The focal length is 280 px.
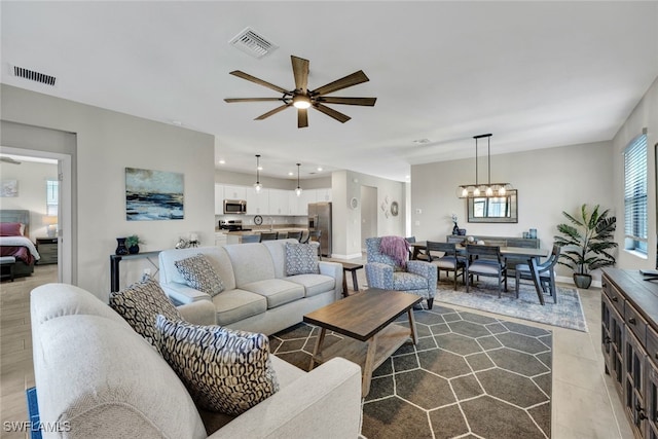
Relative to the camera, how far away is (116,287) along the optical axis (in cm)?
359

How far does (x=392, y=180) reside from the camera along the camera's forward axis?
10.4 metres

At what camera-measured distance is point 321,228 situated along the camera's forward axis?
8547mm

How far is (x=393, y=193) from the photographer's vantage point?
1048 cm

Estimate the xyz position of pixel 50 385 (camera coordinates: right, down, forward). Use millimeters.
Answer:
(-666, 397, 669)

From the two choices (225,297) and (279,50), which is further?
(225,297)

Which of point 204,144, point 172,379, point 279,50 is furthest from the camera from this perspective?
point 204,144

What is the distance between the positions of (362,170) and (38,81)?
21.6ft

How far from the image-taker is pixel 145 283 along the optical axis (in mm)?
1672

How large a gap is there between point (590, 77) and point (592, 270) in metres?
4.02

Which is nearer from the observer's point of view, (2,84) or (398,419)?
(398,419)

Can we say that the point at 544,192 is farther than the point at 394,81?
Yes

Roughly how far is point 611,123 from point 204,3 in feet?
17.7

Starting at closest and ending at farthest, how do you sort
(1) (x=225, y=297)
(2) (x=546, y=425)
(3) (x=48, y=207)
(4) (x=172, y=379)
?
(4) (x=172, y=379), (2) (x=546, y=425), (1) (x=225, y=297), (3) (x=48, y=207)

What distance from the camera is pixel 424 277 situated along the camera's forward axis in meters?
3.78

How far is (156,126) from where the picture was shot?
4.05 m

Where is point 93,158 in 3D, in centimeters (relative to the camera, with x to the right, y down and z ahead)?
(-295, -76, 350)

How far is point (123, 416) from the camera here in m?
0.66

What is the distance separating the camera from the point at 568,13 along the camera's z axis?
1.88 metres

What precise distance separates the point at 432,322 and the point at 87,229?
172 inches

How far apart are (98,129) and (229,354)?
156 inches

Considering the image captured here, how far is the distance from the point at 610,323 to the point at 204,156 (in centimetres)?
516

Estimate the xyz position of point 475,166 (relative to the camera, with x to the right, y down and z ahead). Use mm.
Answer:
(3258, -1189, 6215)
